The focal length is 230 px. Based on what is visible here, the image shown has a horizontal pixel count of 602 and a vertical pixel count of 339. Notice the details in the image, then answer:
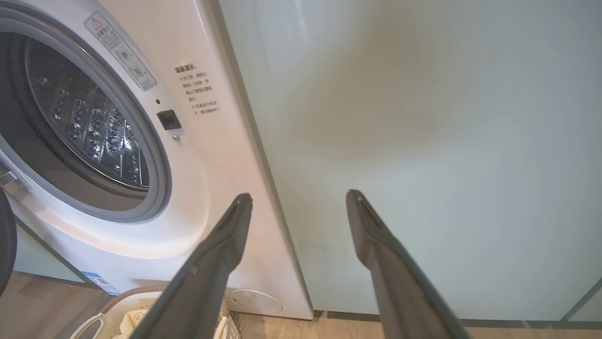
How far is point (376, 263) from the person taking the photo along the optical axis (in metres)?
0.076

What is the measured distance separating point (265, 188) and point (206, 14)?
0.589 ft

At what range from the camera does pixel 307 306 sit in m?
0.468

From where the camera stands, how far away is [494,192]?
0.234 metres

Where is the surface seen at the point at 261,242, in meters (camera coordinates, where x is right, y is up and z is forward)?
(-0.056, -0.089, 0.358)

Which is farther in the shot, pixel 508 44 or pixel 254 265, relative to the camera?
pixel 254 265

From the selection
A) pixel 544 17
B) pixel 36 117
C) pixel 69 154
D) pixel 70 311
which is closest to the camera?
pixel 544 17

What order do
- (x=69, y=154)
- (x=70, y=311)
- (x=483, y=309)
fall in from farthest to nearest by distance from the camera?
(x=70, y=311) → (x=69, y=154) → (x=483, y=309)

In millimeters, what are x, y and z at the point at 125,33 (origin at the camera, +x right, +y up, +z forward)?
(-159, 140, 207)

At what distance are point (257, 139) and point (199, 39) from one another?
101mm

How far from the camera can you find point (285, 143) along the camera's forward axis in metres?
0.244

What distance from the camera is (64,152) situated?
0.458m

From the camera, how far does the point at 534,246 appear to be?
26.8 centimetres

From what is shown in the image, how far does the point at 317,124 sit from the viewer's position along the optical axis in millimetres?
224

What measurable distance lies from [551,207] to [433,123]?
0.572 ft

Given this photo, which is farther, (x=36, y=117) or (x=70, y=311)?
(x=70, y=311)

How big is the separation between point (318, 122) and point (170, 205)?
29.0 centimetres

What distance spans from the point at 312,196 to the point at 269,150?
0.076 m

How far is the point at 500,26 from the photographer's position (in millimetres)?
155

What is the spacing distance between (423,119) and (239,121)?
176 millimetres

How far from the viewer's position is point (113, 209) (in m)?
0.429

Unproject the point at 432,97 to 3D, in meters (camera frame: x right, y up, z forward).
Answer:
(0.114, 0.074, 0.192)

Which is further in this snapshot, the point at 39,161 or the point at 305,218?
the point at 39,161
